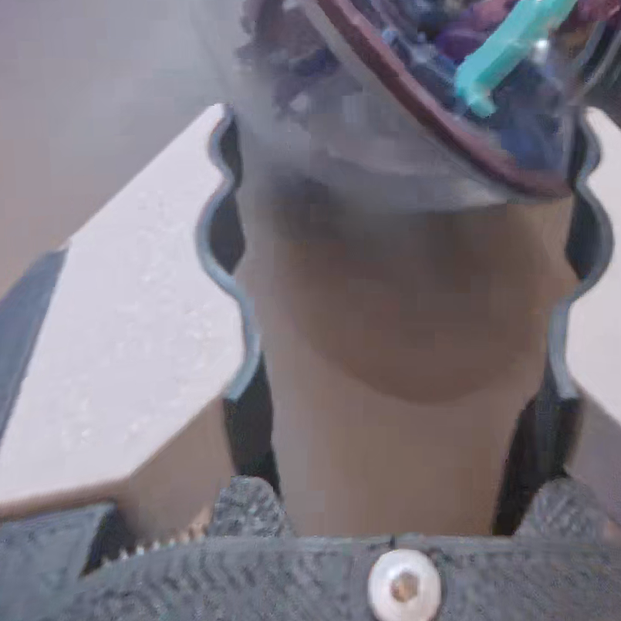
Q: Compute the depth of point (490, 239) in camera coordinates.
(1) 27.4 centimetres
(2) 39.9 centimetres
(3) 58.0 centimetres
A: 1
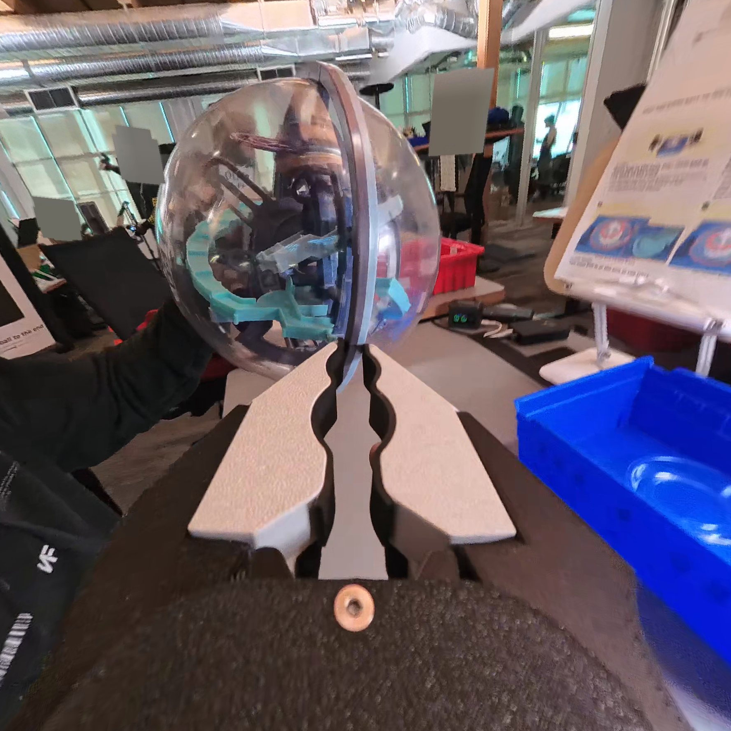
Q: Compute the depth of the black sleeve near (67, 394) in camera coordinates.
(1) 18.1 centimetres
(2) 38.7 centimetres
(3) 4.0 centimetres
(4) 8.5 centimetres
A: 2
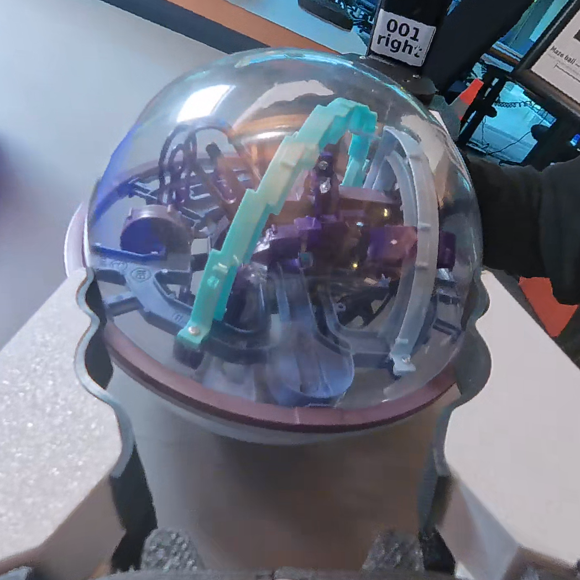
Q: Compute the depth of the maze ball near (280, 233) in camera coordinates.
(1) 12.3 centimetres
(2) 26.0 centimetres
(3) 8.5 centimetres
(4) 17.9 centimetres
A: 1
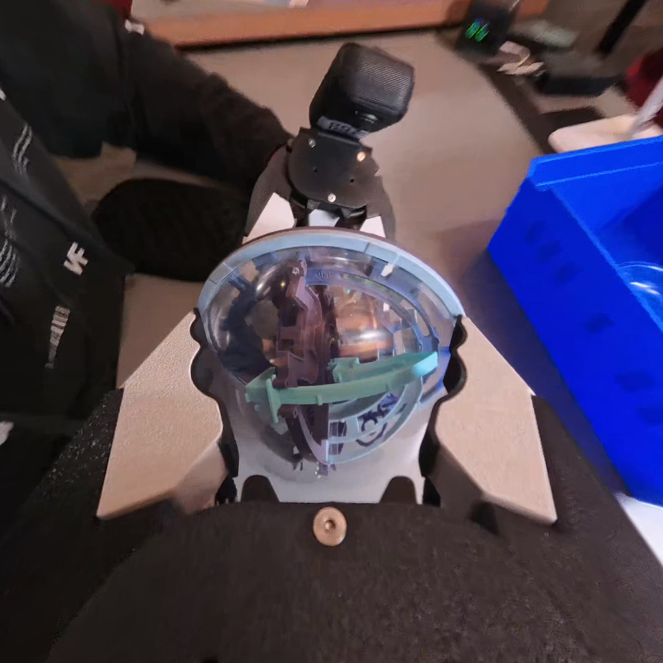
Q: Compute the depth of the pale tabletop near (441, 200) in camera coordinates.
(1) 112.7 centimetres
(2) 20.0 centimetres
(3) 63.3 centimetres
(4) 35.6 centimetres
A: 4
